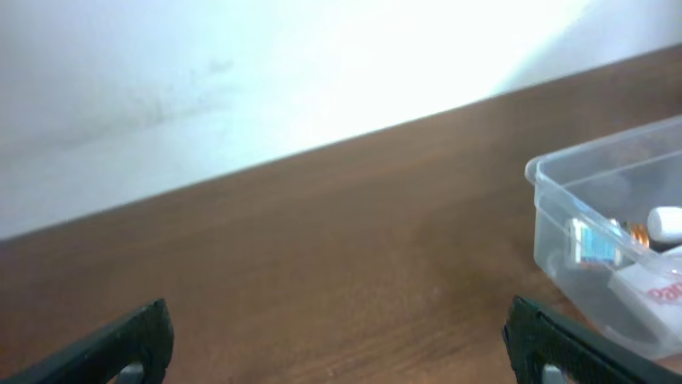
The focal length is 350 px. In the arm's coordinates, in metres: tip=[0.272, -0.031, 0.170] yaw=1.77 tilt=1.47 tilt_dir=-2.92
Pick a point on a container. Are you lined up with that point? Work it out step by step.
Container: at (602, 180)
Going straight down, the gripper lands: below the picture
Gap right in the picture: about 0.206 m
Gap up in the picture: about 0.193 m
Picture right, in the arm's axes = (cos(yaw), sin(yaw)) = (cos(1.77), sin(1.77)) = (-0.198, 0.980)
Picture up, in the arm's axes = (-sin(yaw), cos(yaw)) = (-0.980, -0.198)
Move = gap right * picture right + gap up * picture up = 0.206 * (-0.198, 0.980) + 0.193 * (-0.980, -0.198) = (-0.230, 0.164) m
Target = tip + move = (0.272, -0.031) + (-0.230, 0.164) = (0.042, 0.133) m
Distance to move = sqrt((-0.230)^2 + 0.164^2) = 0.282 m
Lined up (within 0.02 m)? 0.282 >= 0.02, so no
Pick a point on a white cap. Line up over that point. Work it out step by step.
White cap: at (664, 222)
Going straight down, the gripper lands: below the picture
Gap right in the picture: about 0.246 m
Gap up in the picture: about 0.169 m
Picture right, in the arm's axes = (cos(yaw), sin(yaw)) = (cos(1.77), sin(1.77)) = (-0.198, 0.980)
Picture up, in the arm's axes = (-sin(yaw), cos(yaw)) = (-0.980, -0.198)
Move = gap right * picture right + gap up * picture up = 0.246 * (-0.198, 0.980) + 0.169 * (-0.980, -0.198) = (-0.214, 0.208) m
Target = tip + move = (0.272, -0.031) + (-0.214, 0.208) = (0.058, 0.177) m
Distance to move = sqrt((-0.214)^2 + 0.208^2) = 0.298 m
Already lined up (within 0.02 m)? 0.298 >= 0.02, so no
